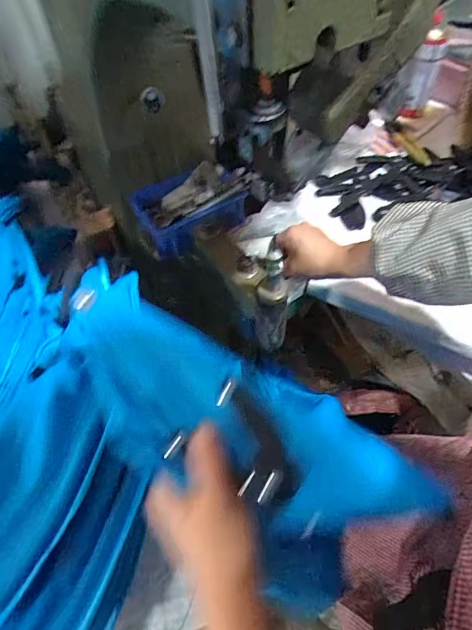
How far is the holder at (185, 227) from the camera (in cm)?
58.6
